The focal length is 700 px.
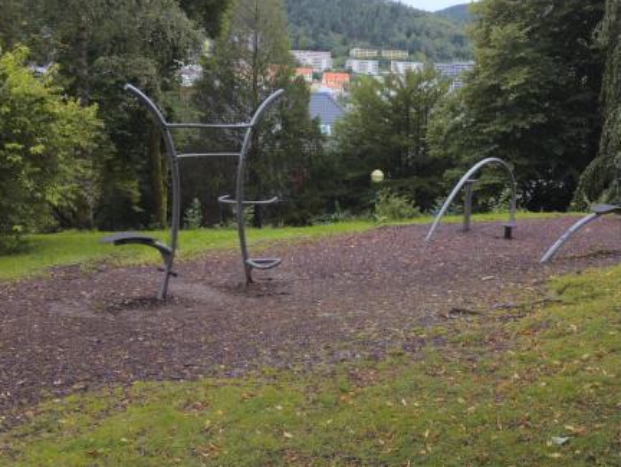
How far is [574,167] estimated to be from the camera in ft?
52.5

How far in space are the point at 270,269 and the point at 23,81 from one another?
141 inches

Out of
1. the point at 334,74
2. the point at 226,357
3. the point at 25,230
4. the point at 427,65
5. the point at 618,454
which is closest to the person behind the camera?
the point at 618,454

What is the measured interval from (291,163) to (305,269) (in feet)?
50.3

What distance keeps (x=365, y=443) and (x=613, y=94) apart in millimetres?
11263

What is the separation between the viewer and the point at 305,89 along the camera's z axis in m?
22.8

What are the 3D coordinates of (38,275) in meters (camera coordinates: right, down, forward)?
(-2.71, 0.41, 7.16)

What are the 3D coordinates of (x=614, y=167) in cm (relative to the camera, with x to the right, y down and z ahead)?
(531, -115, 1184)

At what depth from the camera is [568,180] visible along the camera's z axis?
53.0 feet

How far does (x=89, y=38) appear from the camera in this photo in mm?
11443

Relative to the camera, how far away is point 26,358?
14.9 feet

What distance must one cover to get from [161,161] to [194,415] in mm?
15097

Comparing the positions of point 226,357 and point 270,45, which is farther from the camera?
point 270,45

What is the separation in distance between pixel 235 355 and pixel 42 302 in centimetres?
234

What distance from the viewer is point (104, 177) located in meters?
17.1

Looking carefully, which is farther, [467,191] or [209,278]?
[467,191]

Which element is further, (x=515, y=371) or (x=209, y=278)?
(x=209, y=278)

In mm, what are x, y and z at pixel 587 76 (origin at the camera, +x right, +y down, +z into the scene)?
(6596, -3735, 16155)

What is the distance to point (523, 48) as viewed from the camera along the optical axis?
15581 millimetres

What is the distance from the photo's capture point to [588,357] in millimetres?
3810

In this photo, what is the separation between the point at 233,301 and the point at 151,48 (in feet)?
25.6

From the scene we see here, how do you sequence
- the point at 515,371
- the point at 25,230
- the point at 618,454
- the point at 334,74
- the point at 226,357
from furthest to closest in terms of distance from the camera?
the point at 334,74 > the point at 25,230 > the point at 226,357 > the point at 515,371 > the point at 618,454

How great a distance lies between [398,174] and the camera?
21.8 meters
